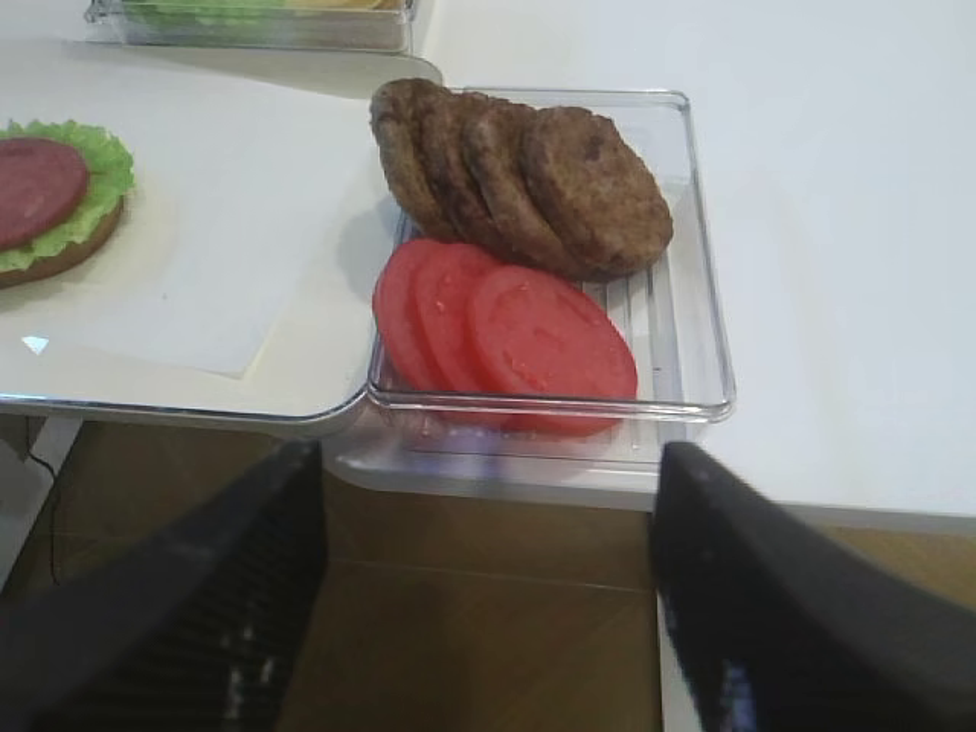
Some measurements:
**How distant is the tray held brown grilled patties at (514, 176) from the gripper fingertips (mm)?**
224 mm

